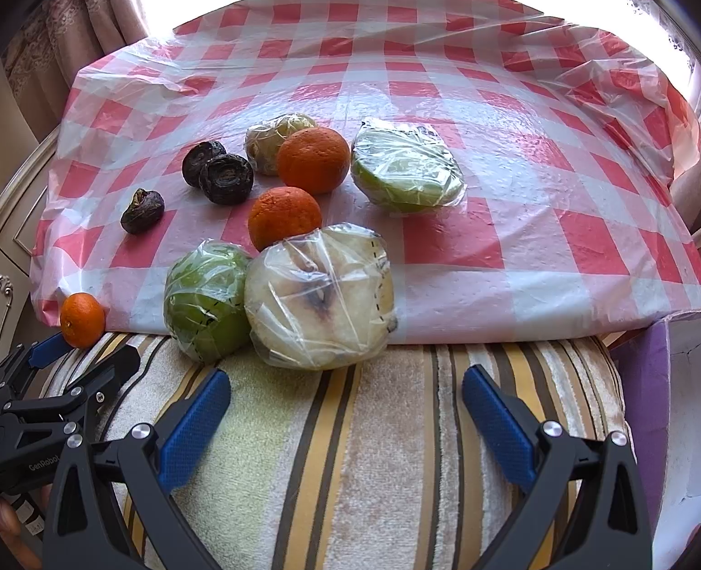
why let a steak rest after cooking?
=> Resting helps the meat hold its juices when you cut it.
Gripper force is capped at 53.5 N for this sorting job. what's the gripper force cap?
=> 53.5 N
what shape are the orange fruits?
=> roughly round
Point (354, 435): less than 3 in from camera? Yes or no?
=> No.
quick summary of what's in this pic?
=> Gripper jaws with blue pads in front of a striped fabric and a red and white checked tablecloth, with orange fruit, dark shriveled items and plastic-wrapped produce on top.
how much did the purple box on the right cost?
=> Can't tell the box's price from a photo.
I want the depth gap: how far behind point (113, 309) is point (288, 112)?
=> Roughly 4.0 in.
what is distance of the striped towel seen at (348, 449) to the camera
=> Roughly 3.7 in.
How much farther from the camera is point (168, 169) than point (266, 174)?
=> Roughly 1.5 in.
